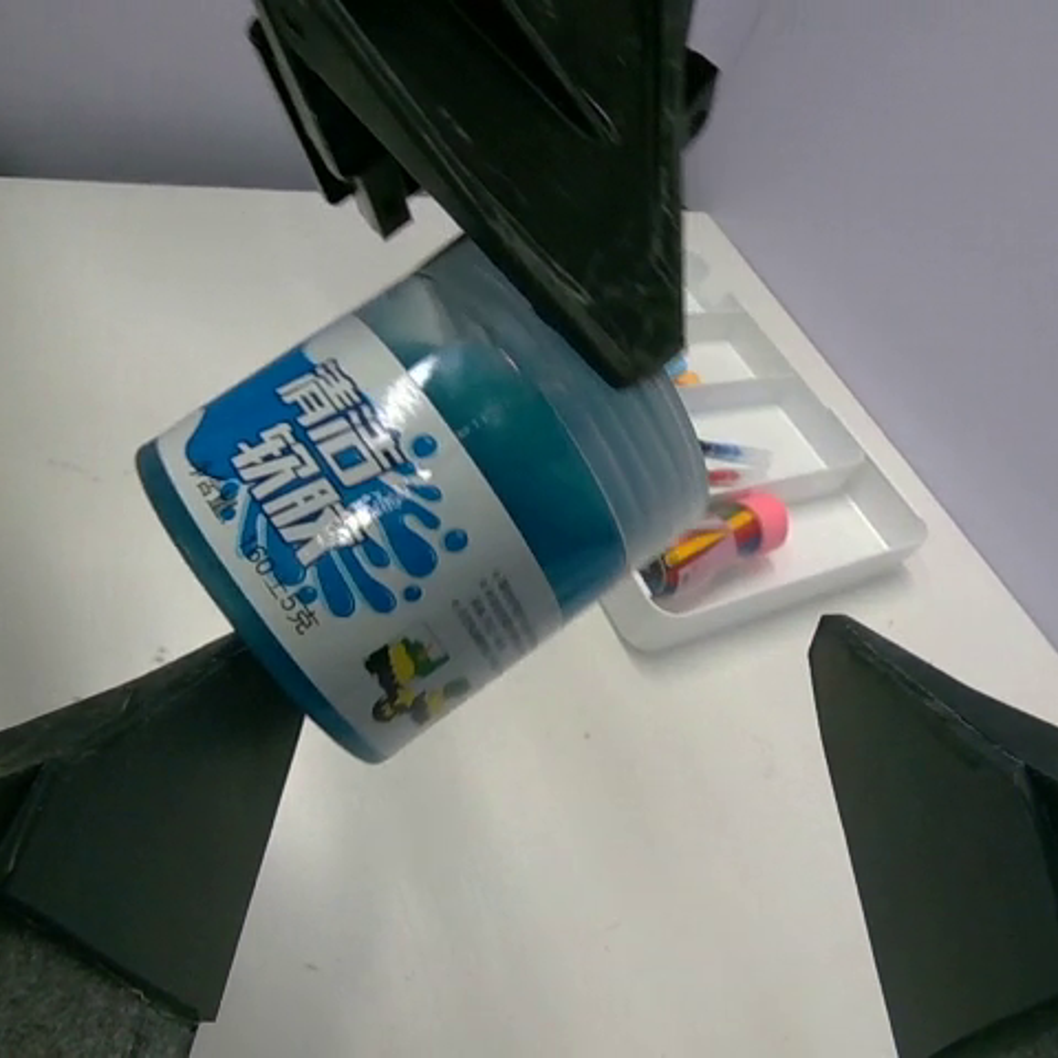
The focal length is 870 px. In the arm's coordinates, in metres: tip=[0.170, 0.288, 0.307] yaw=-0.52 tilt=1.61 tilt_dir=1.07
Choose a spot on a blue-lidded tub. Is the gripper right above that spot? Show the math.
Blue-lidded tub: pixel (413, 494)
Where the gripper would land: (558, 633)
Offset right in the picture ≈ -0.030 m
Offset up in the picture ≈ -0.006 m, after correcting for the viewing angle (in raw pixels, the point is above the landing spot)
Picture right, in the arm's axes = (cos(yaw), sin(yaw)) = (cos(-0.52), sin(-0.52)) = (0.868, -0.497)
Picture up, in the arm's axes = (-sin(yaw), cos(yaw)) = (0.497, 0.868)
Move = offset right × picture right + offset up × picture up = -0.030 × (0.868, -0.497) + (-0.006) × (0.497, 0.868) = (-0.029, 0.010) m
New position = tip + move = (0.170, 0.288) + (-0.029, 0.010) = (0.141, 0.298) m
Length of the move = √((-0.029)² + 0.010²) = 0.031 m
Lined up (within 0.02 m)? 0.031 ≥ 0.02, so no
